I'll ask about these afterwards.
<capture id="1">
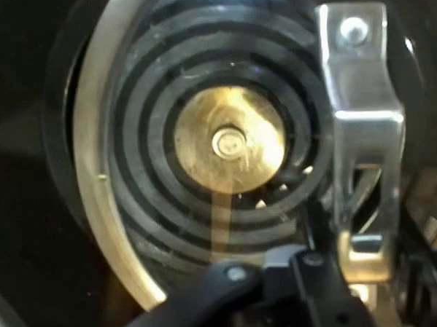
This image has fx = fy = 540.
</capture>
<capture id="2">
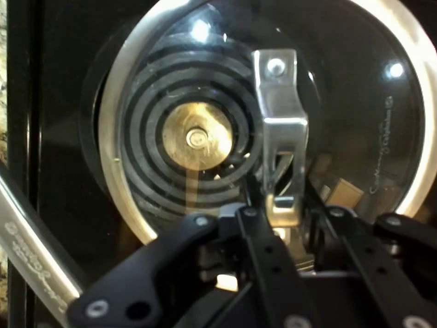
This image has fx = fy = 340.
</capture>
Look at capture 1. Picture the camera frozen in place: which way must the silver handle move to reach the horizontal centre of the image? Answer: Left
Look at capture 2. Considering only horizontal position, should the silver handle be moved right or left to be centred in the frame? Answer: Left
